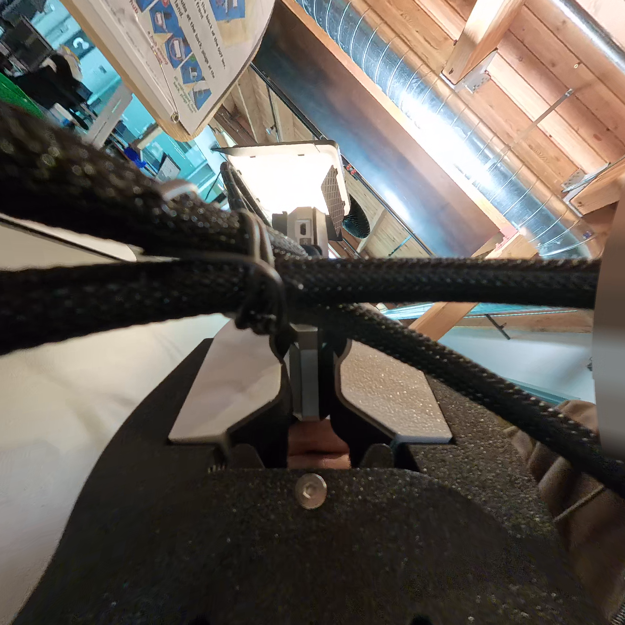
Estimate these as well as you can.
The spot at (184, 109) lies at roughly 353 millimeters from the camera.
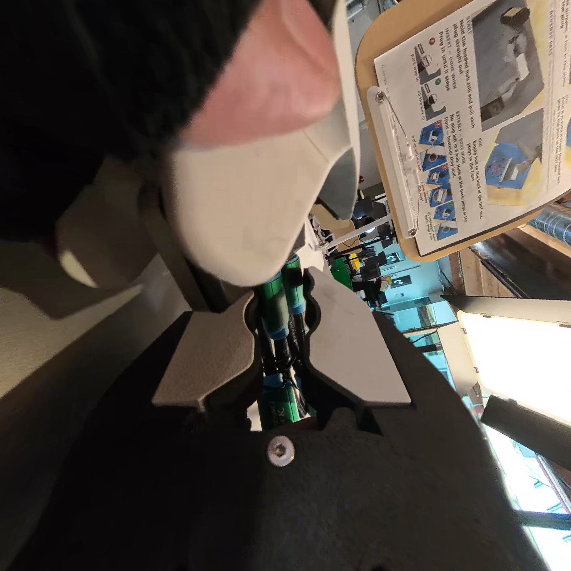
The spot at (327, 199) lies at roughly 84 millimeters from the camera.
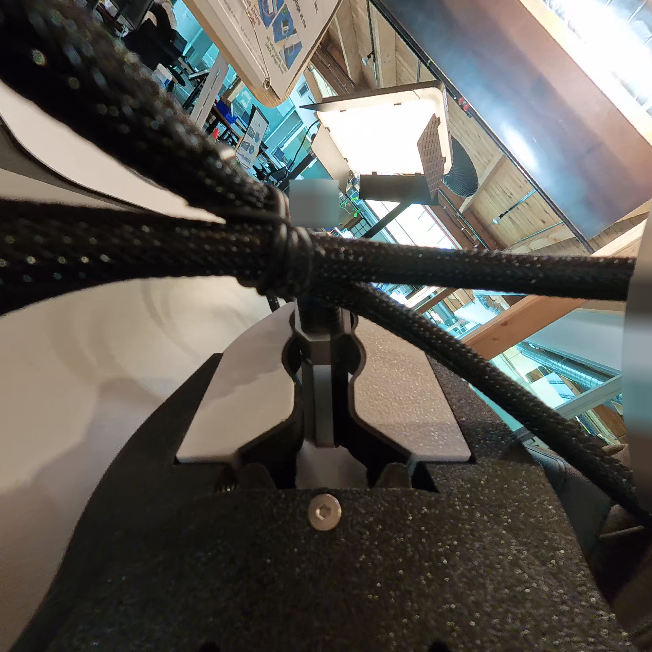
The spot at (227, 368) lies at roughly 87 millimeters from the camera.
